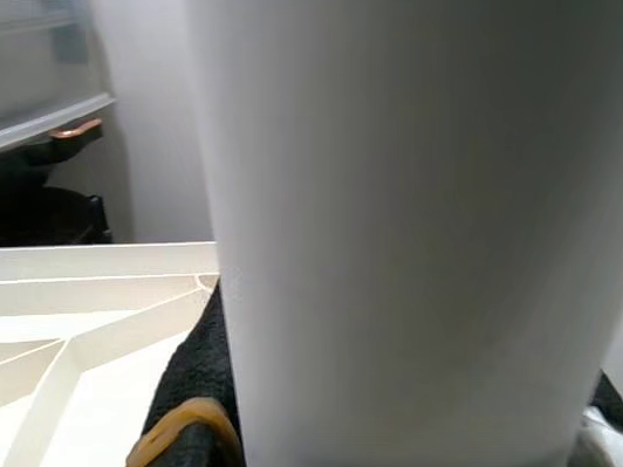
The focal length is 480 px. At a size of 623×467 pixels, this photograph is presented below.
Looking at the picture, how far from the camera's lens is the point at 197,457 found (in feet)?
0.222

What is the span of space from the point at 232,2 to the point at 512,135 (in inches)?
1.18

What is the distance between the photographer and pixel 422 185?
0.047 m

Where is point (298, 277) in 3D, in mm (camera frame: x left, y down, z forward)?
(2, 5, 55)

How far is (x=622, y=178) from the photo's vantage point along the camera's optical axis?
48 mm

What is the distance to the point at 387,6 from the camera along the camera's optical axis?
0.135 ft

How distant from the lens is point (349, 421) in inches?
2.42

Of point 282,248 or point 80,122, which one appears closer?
point 282,248

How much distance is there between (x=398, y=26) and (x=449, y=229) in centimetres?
2.0

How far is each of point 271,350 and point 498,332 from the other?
0.028 metres

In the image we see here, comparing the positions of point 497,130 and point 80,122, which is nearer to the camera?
point 497,130

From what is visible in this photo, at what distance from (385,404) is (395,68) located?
0.040 m

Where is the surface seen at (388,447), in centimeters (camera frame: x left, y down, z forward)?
(-1.0, 2.8, 6.2)

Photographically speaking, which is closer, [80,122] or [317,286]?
[317,286]

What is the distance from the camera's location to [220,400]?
0.069 metres

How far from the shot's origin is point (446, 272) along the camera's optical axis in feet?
0.163

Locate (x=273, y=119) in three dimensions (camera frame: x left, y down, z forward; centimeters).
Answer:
(0.4, -1.2, 5.0)

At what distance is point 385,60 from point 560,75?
0.016m

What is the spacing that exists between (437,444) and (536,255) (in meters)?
0.029

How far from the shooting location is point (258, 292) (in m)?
0.060

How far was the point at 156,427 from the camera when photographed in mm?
69
